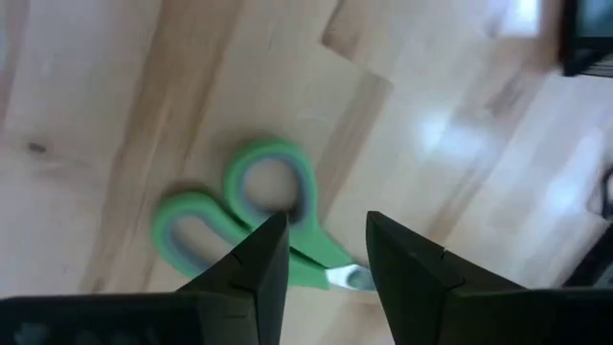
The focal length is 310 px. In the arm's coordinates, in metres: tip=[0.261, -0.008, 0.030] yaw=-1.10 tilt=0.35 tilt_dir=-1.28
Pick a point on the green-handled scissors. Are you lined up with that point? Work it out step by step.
Green-handled scissors: at (238, 217)
Spot straight below the gripper: (298, 176)
Gap right in the picture ≈ -0.029 m
Gap up in the picture ≈ -0.015 m
Picture right, in the arm's axes = (cos(yaw), sin(yaw)) = (cos(-1.10), sin(-1.10)) = (0.454, -0.891)
Picture up, in the arm's axes = (-sin(yaw), cos(yaw)) = (0.891, 0.454)
Move = gap right · picture right + gap up · picture up = -0.029 · (0.454, -0.891) + (-0.015) · (0.891, 0.454) = (-0.027, 0.019) m
Goal = tip + move = (0.261, -0.008) + (-0.027, 0.019) = (0.234, 0.011) m
Length of the move = √((-0.027)² + 0.019²) = 0.033 m
Lined up (within 0.02 m)? 0.033 ≥ 0.02, so no
